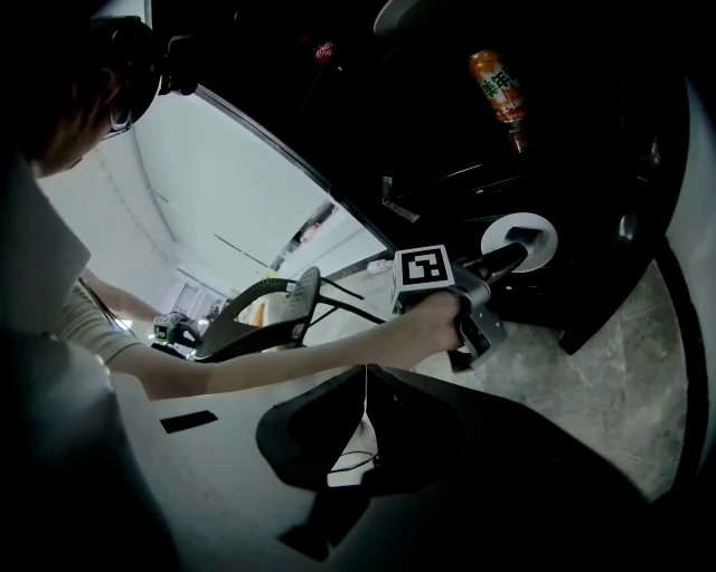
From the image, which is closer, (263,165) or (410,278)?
(410,278)

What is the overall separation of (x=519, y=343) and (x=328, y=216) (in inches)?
47.90

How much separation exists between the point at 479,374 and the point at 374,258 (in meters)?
0.790

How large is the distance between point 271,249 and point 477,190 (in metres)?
1.653

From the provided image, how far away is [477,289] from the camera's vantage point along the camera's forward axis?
16.3 cm

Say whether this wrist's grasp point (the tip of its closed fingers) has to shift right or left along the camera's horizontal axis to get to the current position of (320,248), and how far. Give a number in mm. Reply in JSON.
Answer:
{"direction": "left", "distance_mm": 291}

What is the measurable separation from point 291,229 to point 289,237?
4.40 inches

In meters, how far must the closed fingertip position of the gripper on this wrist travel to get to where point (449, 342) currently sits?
0.124

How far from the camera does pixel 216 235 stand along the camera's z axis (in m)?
1.517

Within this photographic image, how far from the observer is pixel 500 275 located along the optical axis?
0.597 feet

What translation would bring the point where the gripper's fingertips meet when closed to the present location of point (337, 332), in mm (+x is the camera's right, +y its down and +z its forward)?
(-173, 236, 920)

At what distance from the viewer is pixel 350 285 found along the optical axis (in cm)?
120.9

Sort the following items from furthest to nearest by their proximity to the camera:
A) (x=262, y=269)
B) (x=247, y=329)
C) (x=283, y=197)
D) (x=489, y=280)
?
1. (x=262, y=269)
2. (x=283, y=197)
3. (x=247, y=329)
4. (x=489, y=280)

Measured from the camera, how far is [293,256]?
1.524 m

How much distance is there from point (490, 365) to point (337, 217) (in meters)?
0.973

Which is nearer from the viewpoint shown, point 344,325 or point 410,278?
point 410,278

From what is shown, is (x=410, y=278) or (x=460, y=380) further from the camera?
(x=460, y=380)

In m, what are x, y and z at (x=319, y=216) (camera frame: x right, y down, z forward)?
(-0.324, -0.487, 1.100)

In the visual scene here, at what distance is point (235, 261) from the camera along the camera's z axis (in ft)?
6.474

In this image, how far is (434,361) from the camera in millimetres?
520

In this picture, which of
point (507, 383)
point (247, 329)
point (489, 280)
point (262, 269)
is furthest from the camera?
point (262, 269)

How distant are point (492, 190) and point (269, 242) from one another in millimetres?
1618

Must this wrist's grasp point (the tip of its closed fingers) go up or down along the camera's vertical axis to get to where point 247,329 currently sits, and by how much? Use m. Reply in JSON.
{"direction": "down", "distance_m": 0.147}

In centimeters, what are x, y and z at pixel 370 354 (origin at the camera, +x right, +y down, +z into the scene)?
(0.4, 6.6, 15.6)

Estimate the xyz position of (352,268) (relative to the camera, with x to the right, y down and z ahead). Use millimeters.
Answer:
(-93, -124, 1185)

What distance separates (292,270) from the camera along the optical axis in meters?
1.498

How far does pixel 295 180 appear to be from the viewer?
790 millimetres
